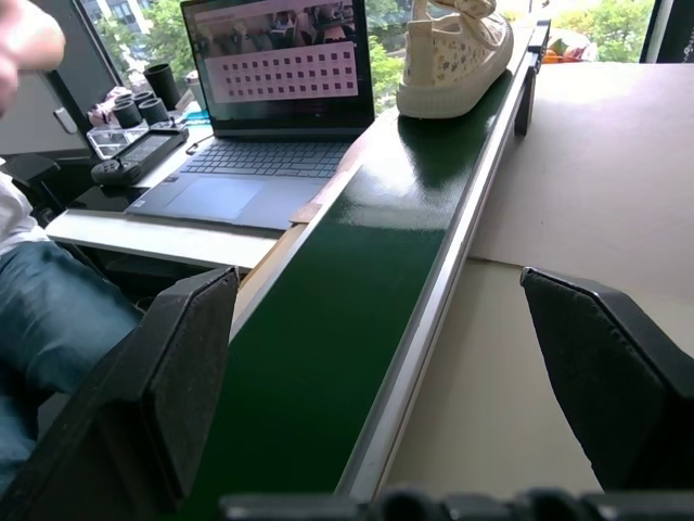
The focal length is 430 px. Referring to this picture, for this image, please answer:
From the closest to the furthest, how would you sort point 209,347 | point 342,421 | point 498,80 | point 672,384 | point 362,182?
point 672,384 < point 209,347 < point 342,421 < point 362,182 < point 498,80

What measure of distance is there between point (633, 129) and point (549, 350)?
1.347ft

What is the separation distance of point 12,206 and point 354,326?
726 millimetres

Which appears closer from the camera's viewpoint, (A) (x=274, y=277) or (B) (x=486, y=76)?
(A) (x=274, y=277)

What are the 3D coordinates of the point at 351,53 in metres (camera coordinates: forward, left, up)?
(0.615, -0.008, 0.302)

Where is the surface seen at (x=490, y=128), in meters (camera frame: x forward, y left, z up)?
(0.293, -0.099, 0.092)

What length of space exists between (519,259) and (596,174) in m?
0.133

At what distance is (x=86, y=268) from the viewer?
70.1 centimetres

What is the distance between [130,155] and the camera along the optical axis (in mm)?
767

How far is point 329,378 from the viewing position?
0.169 m

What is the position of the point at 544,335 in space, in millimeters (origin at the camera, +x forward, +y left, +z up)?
(96, -45, -17)

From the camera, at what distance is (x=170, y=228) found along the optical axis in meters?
0.599

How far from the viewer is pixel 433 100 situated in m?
0.318

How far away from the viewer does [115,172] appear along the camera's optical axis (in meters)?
0.731

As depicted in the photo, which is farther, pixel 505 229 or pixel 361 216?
pixel 505 229

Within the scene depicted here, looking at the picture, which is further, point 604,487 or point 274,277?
point 274,277

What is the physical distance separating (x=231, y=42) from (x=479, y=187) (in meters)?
0.592

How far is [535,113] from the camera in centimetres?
46.1

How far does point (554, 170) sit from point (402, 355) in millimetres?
284

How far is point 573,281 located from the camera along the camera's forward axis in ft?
0.288

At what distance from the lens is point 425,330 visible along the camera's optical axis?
0.579ft

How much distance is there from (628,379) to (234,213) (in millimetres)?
552

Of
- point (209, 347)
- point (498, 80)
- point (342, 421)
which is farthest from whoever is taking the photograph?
point (498, 80)
